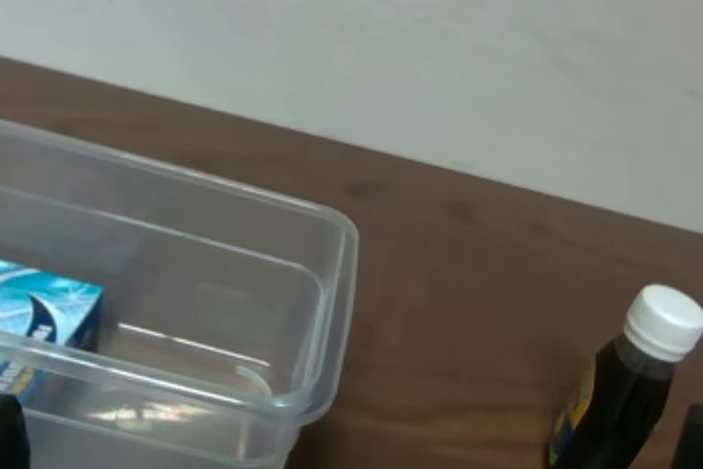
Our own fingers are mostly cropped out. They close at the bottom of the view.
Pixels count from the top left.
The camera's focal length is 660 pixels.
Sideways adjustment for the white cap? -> 0.134 m to the right.
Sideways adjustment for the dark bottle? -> 0.116 m to the right.
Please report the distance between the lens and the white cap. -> Approx. 0.277 m.
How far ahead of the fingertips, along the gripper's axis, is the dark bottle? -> Approx. 0.160 m.
